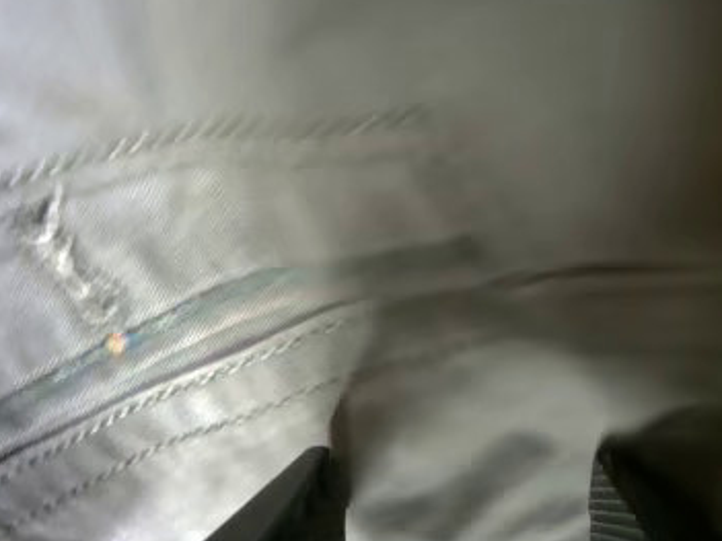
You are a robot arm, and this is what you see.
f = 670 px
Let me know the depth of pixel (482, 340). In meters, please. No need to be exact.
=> Roughly 0.09 m.
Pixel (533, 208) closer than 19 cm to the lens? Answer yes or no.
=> yes
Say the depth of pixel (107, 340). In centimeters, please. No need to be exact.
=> Depth: 11 cm.
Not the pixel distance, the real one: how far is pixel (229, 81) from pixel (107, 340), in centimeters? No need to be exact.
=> Around 4 cm.
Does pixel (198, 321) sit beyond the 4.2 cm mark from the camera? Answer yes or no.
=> yes
